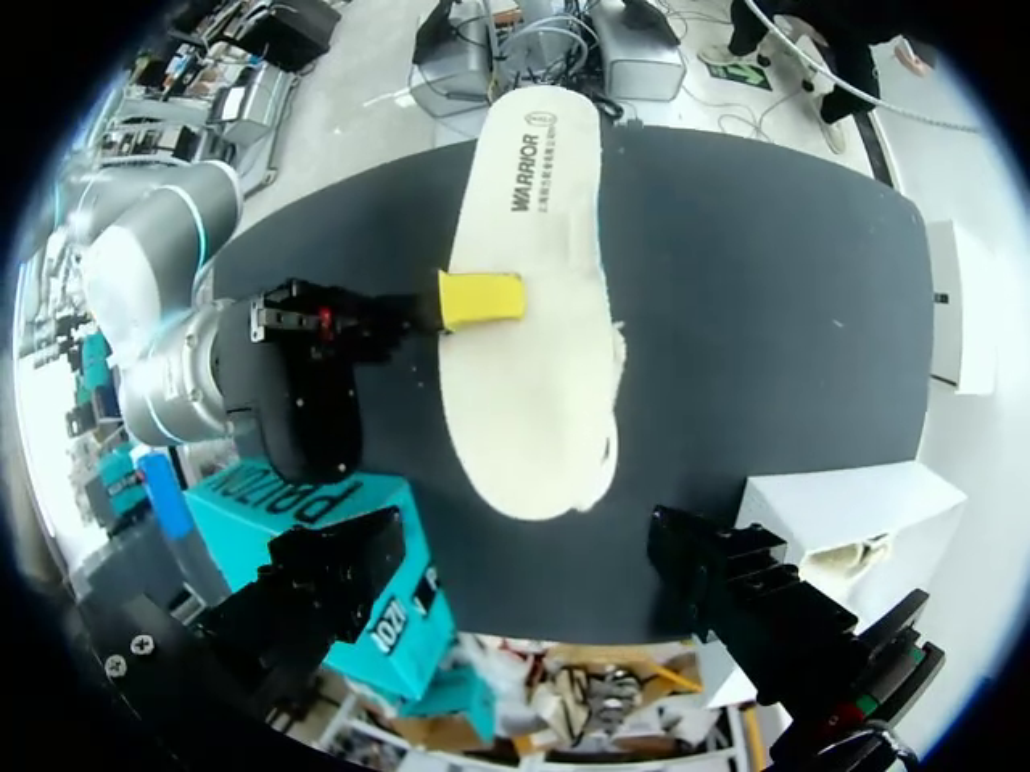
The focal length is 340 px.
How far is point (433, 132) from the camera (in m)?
0.870
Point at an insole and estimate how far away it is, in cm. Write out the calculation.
Position in the image: (531, 290)
Edge pixels: (441, 303), (609, 303)
Apparent span = 609 - 441 = 168 px
True span ≈ 7.4 cm
Distance = focal length · true span / apparent span = 340 · 7.4 / 168 = 15.0 cm
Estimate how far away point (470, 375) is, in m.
0.161
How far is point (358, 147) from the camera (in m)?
0.986
